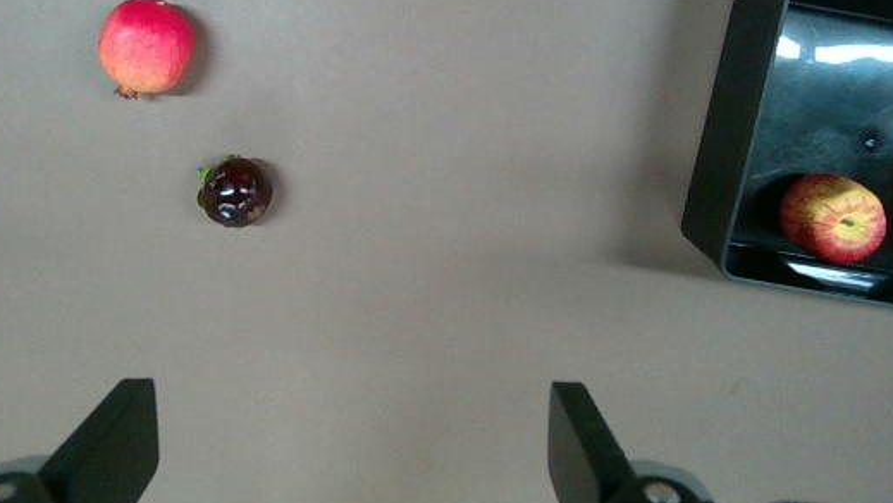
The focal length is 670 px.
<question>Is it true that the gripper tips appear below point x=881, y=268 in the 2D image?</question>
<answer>Yes.</answer>
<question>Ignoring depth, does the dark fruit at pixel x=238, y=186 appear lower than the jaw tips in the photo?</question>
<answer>No.</answer>
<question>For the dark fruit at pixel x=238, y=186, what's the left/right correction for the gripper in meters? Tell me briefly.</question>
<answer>Just about 0.122 meters to the left.</answer>
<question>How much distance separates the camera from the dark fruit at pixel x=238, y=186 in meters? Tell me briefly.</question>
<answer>0.562 meters from the camera.</answer>
